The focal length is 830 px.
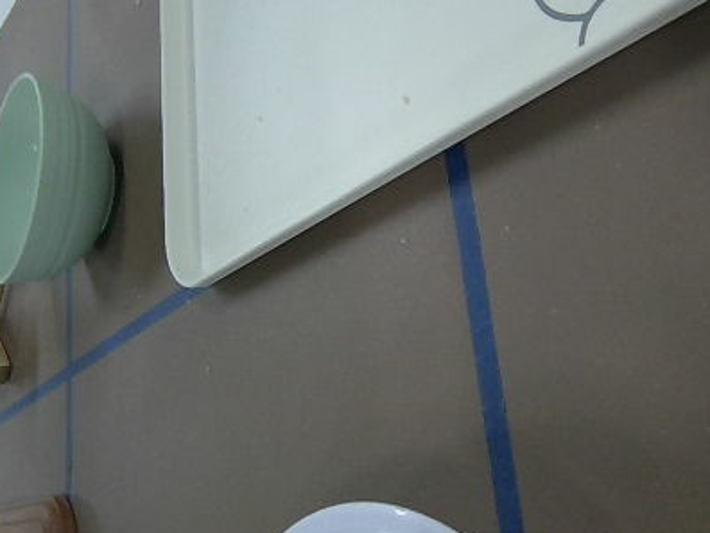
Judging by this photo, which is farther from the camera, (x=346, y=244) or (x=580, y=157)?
(x=346, y=244)

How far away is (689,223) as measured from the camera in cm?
20.9

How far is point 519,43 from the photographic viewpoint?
26.2 cm

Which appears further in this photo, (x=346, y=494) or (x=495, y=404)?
(x=346, y=494)

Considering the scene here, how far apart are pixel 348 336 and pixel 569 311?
10.9 centimetres

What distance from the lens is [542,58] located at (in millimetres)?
252

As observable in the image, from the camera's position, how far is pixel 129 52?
1.813ft

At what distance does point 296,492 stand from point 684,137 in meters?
0.211

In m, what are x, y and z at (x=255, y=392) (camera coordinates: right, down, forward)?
(-0.044, 0.056, 0.376)

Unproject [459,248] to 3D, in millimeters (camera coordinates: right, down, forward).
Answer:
(35, -6, 278)

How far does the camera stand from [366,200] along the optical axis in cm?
32.3

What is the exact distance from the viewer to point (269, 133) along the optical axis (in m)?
0.386

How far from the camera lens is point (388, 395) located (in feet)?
0.984

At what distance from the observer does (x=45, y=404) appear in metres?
0.614

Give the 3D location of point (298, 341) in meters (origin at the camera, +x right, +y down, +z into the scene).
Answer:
(-0.024, 0.032, 0.352)

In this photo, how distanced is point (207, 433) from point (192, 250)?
92mm

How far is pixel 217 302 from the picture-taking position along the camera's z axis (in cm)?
41.4

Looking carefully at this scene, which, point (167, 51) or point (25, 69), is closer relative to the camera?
point (167, 51)

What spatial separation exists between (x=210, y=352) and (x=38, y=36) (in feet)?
1.499

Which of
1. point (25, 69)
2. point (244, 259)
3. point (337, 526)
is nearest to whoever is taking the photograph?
point (337, 526)

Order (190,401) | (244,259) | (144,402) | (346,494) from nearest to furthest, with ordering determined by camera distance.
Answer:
(346,494) < (244,259) < (190,401) < (144,402)

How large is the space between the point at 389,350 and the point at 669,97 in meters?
0.135

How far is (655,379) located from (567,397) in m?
0.030
